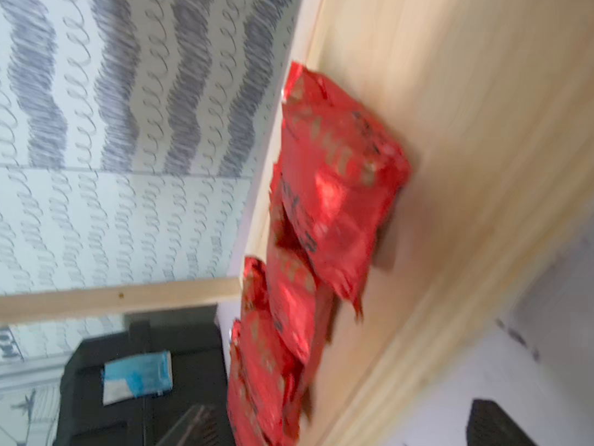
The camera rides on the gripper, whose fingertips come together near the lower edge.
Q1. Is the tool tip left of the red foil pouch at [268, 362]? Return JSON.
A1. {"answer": false}

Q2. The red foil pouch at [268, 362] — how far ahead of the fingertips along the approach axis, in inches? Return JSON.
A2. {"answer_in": 2.5}

